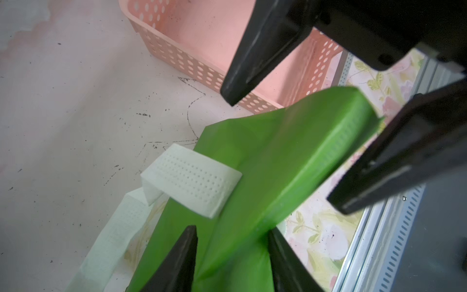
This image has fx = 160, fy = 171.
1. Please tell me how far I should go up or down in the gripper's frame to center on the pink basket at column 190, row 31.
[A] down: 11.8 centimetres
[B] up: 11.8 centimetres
B
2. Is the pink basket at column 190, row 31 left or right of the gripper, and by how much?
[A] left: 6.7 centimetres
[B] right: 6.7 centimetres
A
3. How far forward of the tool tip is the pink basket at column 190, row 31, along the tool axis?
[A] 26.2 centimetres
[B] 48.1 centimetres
A
